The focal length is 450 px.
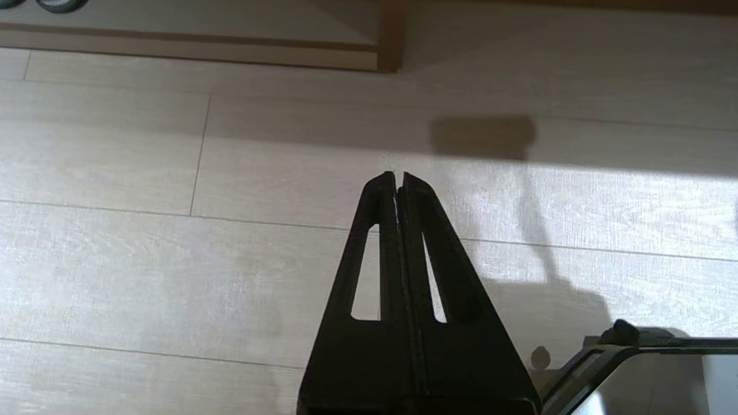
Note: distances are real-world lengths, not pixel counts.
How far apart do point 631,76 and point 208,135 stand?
65.6 centimetres

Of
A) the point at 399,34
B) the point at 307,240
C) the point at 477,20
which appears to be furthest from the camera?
the point at 477,20

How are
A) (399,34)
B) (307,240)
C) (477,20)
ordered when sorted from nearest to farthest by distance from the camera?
(399,34) < (307,240) < (477,20)

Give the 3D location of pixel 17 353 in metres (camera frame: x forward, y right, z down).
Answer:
(0.623, -0.505, 0.210)

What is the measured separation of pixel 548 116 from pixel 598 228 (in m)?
0.182

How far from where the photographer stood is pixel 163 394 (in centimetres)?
61.1

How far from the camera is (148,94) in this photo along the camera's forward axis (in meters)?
0.693

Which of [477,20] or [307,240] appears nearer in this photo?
[307,240]

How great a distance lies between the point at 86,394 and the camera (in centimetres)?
61.2

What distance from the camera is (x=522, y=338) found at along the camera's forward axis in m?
0.620

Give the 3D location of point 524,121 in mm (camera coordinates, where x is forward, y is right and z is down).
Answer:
(680, 235, -130)

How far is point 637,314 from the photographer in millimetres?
626

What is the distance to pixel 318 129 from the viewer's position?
2.234 ft

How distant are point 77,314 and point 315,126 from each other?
1.454 ft

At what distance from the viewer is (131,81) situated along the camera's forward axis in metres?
0.697

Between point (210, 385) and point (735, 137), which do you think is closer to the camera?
point (210, 385)

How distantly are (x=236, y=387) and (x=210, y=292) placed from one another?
136 millimetres

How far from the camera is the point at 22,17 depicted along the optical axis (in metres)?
0.637

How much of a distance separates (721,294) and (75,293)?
0.919 metres

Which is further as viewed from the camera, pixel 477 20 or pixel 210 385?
pixel 477 20

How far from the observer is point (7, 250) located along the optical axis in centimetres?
64.8

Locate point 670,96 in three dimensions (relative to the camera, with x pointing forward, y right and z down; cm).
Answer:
(68.5, 45.7, -16.9)

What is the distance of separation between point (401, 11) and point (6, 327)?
0.706m
